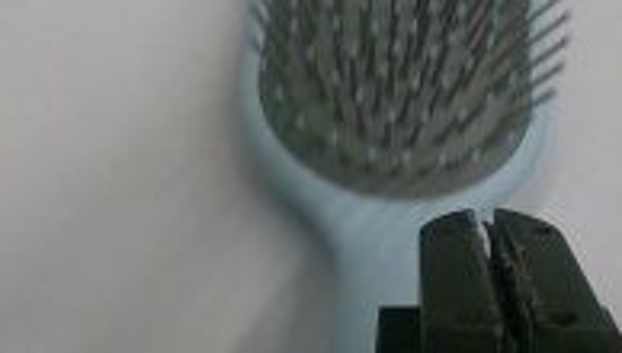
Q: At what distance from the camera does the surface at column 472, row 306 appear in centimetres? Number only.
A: 8.0
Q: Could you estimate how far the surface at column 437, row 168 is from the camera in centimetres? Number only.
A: 14.6
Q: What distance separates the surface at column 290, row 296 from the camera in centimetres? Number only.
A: 15.9
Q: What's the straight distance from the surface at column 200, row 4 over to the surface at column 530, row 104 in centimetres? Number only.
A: 9.4
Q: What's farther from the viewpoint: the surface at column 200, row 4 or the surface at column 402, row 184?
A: surface at column 200, row 4
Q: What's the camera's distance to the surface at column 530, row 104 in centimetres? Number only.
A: 14.9
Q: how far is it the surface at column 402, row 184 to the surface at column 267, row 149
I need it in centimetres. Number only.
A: 3.0
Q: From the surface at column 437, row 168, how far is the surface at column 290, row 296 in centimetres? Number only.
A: 4.5
